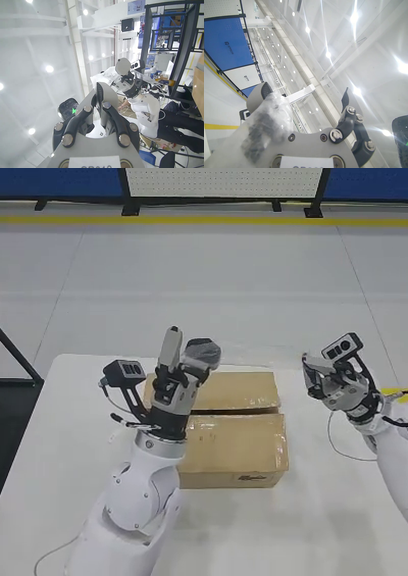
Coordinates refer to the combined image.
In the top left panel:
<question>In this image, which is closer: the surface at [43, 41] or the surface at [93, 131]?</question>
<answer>The surface at [93, 131].</answer>
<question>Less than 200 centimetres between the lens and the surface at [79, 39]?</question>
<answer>No.</answer>
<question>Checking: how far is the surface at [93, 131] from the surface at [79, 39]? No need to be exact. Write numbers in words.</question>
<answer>Three hundred ninety-nine centimetres.</answer>
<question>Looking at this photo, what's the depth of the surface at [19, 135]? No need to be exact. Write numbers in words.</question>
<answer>Three hundred thirty-two centimetres.</answer>
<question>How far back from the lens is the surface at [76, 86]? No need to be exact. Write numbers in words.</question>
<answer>Four hundred sixty-six centimetres.</answer>
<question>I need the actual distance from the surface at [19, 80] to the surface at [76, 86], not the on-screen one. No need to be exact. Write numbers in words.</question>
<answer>Two hundred forty-nine centimetres.</answer>
